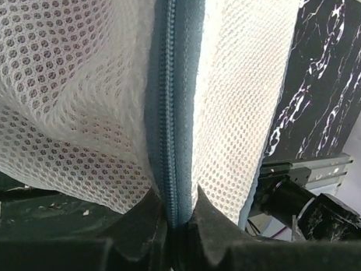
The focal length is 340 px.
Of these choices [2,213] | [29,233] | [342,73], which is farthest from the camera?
[342,73]

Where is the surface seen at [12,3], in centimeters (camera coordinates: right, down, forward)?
(-6.6, -5.1, 13.2)

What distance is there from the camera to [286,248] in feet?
0.109

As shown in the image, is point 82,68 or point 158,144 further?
point 82,68

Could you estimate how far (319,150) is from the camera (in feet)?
1.899

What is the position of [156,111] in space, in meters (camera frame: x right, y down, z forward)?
(-0.007, -0.007, 0.099)

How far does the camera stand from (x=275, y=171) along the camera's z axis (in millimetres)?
504

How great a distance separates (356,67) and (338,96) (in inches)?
2.09

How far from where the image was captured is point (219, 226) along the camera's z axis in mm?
88

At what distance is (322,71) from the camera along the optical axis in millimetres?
462

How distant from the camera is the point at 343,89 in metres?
0.533

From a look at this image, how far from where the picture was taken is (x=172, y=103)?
9.7 cm

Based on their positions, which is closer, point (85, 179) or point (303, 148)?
point (85, 179)

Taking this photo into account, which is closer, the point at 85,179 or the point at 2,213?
the point at 85,179

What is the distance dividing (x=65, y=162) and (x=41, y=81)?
0.119 feet

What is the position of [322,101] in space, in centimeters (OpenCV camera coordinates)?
(21.4, -5.1, 50.4)

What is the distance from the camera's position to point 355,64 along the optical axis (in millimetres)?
523

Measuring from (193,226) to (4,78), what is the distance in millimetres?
97

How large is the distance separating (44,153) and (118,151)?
0.118 feet

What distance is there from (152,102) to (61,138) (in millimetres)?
60

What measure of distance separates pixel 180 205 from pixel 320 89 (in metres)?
0.439

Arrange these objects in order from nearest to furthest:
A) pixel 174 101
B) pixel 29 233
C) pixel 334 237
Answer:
pixel 174 101 → pixel 29 233 → pixel 334 237

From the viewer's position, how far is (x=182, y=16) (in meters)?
0.093
